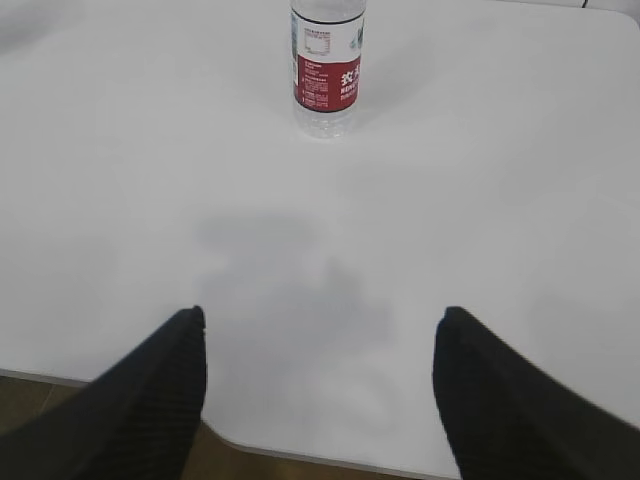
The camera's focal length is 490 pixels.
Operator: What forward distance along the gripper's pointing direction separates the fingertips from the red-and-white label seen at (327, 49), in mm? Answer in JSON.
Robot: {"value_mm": 335}
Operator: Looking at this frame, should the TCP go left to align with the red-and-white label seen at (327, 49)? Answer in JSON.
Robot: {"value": false}
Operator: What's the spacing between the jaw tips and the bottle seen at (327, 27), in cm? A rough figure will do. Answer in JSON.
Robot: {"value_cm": 33}
